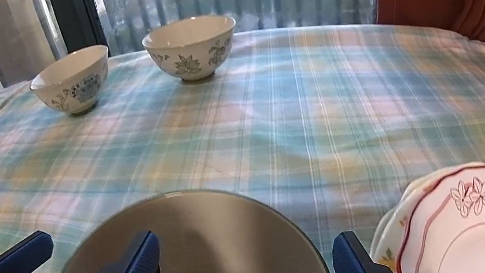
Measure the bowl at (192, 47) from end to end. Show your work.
Real span ≈ 9.9 cm
Edge pixels: (153, 60), (232, 37)
Span in pixels = √((232 − 153)² + (60 − 37)²) = 82 px
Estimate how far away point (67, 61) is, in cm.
38.5
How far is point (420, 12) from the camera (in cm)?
43.0
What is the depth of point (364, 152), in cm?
25.3
